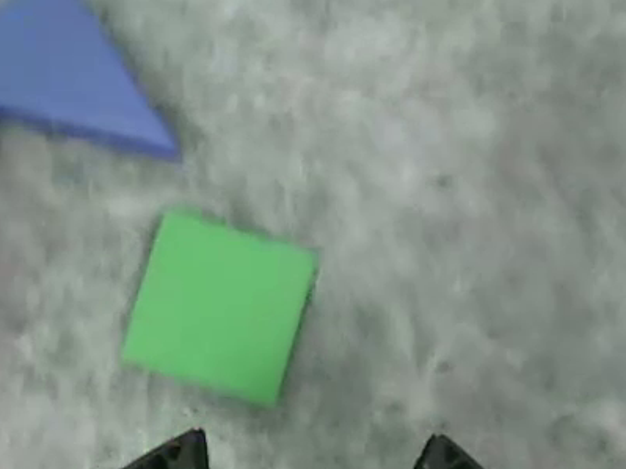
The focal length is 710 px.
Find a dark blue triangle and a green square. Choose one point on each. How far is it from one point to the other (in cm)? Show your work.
Dark blue triangle: at (32, 63), depth ≈ 15.9 cm
Green square: at (220, 305), depth ≈ 16.1 cm
Gap in the image plane ≈ 6.8 cm
Depth gap = 16.1 - 15.9 = 0.2 cm
Total distance = sqrt(gap in the image plane^2 + depth gap^2) = sqrt(6.8^2 + 0.2^2) = 6.8 cm
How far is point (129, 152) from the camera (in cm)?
16.9
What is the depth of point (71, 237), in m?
0.168
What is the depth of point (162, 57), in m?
0.174
